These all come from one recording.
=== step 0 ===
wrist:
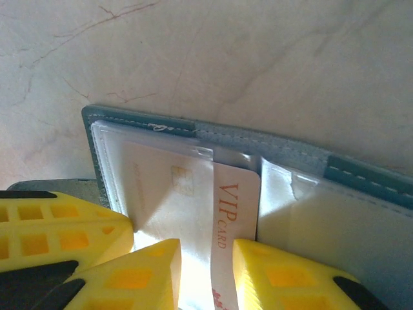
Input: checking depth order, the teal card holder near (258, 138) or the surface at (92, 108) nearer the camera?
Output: the teal card holder near (258, 138)
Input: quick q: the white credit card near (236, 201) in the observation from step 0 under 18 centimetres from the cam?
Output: yep
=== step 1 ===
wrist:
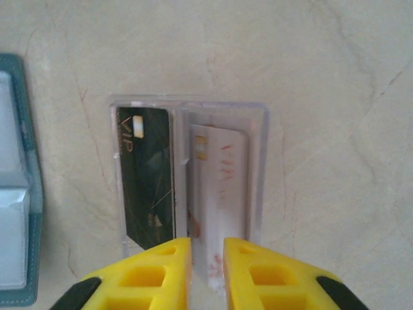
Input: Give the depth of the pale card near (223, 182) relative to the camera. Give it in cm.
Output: 11.2 centimetres
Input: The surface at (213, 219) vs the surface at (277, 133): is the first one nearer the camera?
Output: yep
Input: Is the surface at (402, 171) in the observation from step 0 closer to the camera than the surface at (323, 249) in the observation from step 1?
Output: yep
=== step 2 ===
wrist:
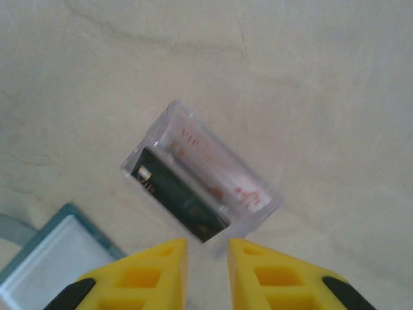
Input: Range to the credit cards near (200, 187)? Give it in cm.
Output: 18.6 centimetres
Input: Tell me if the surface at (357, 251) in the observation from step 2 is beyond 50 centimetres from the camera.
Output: nope
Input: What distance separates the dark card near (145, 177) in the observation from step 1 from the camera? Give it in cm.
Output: 13.4 centimetres
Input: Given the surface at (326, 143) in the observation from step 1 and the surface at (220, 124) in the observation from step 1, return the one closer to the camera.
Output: the surface at (220, 124) in the observation from step 1
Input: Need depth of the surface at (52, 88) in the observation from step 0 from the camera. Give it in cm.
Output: 12.2 centimetres
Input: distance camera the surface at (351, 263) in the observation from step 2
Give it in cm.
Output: 22.7 centimetres
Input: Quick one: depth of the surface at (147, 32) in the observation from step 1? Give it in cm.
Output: 14.6 centimetres
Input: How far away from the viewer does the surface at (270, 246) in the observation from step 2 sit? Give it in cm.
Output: 23.0 centimetres
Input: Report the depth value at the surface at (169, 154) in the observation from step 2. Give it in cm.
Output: 18.7 centimetres
